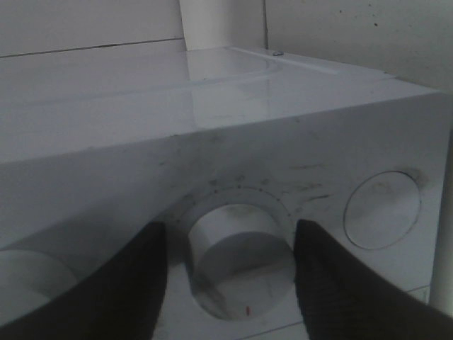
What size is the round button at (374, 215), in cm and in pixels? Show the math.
Real size ≈ 3.5 cm
Opposite edges: (347, 234), (417, 187)
Apparent size = sqrt((417 - 347)^2 + (234 - 187)^2) = 84 px
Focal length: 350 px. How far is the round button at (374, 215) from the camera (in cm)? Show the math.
Distance from the camera = focal length * real size / apparent size = 350 * 3.5 / 84 = 14.6 cm
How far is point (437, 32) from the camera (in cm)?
16.3
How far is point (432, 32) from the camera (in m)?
0.165
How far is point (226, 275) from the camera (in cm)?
11.5
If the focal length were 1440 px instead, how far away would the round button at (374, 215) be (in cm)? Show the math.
Distance from the camera = focal length * real size / apparent size = 1440 * 3.5 / 84 = 60.0 cm
